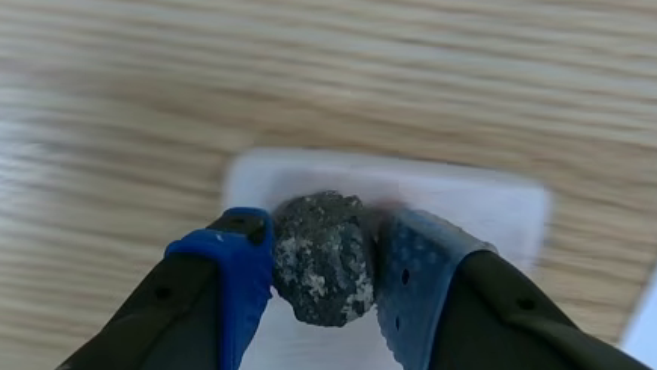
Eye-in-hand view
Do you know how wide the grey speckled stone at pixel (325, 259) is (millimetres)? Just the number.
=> 22
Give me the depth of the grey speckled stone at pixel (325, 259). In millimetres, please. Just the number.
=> 128
